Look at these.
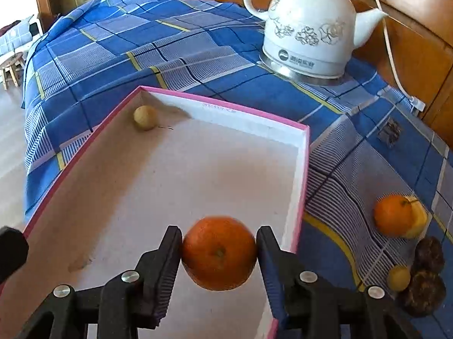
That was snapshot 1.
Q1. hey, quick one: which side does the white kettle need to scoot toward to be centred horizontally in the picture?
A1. Left

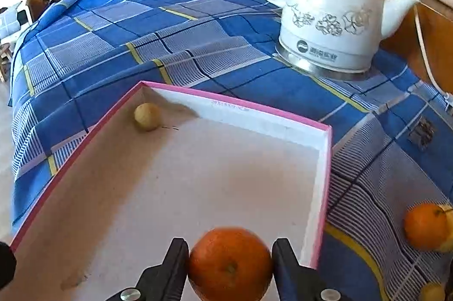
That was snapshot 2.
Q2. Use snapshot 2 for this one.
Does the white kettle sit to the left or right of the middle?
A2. Right

